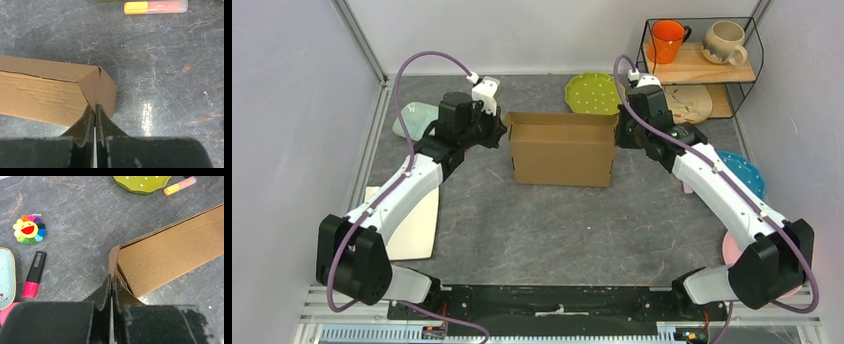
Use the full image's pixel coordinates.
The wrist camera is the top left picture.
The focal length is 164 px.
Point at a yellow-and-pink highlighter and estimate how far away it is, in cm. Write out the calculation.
Position in the image: (155, 6)
Opposite edges: (124, 8), (187, 5)
Size in pixels = √((187 − 124)² + (8 − 5)²) = 63 px
Physical size ≈ 11.8 cm
Depth = focal length × physical size / size in pixels = 164 × 11.8 / 63 = 30.7 cm
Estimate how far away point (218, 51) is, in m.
0.304
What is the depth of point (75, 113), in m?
0.166
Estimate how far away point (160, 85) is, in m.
0.324
